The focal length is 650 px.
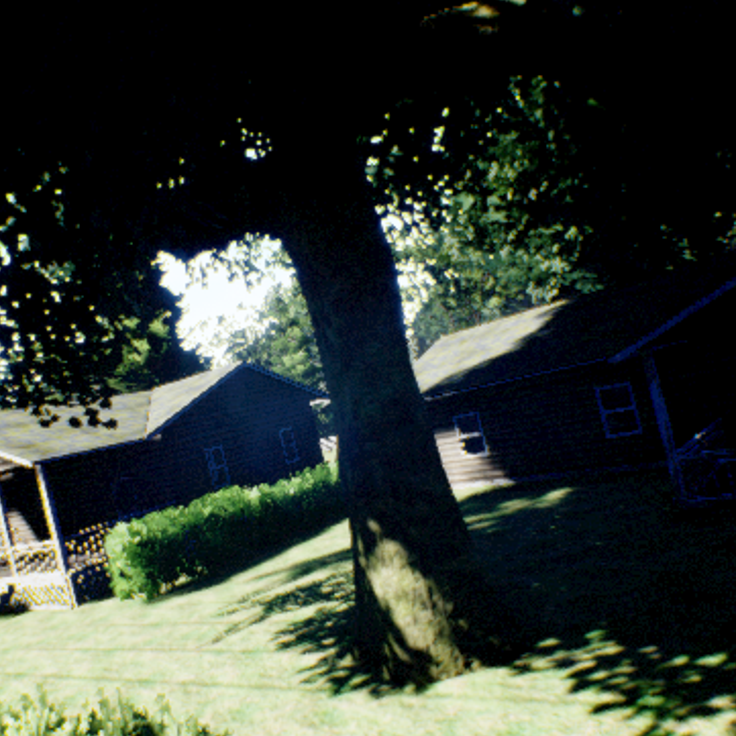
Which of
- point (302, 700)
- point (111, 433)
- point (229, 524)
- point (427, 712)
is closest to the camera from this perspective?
point (427, 712)

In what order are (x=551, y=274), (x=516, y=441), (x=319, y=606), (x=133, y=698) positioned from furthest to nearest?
(x=551, y=274) > (x=516, y=441) > (x=319, y=606) > (x=133, y=698)

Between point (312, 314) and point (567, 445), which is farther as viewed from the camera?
point (567, 445)

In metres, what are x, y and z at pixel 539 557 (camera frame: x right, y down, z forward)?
(3.44, 3.93, 13.64)

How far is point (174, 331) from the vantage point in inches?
1672

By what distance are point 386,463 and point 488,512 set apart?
10.7m

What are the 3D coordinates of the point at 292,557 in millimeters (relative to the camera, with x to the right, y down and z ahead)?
(-2238, 5585, 18561)

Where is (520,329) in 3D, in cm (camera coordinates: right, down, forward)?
(558, -133, 2559)

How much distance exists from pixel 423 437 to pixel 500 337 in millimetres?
17004

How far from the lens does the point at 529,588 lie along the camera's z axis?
468 inches

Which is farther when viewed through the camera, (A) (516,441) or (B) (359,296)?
(A) (516,441)

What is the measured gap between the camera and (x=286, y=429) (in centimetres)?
2926

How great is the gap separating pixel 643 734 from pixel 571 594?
4.45 meters

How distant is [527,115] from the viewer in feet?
102

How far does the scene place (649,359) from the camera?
1525 cm

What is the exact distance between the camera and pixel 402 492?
9149mm

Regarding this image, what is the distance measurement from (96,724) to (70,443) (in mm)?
14293

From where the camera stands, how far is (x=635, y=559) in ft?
40.5

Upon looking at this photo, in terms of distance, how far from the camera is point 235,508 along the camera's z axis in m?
19.7

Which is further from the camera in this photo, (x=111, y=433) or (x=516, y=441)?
(x=516, y=441)

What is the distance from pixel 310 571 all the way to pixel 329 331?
29.7ft

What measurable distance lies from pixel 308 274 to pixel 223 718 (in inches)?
259

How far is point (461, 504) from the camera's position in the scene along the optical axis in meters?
21.1
